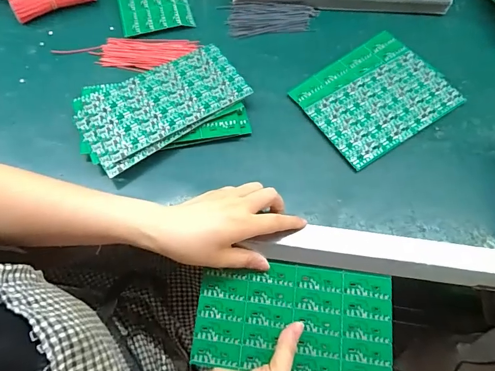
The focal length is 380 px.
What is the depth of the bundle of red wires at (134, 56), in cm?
53.0
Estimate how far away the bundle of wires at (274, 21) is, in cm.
56.8
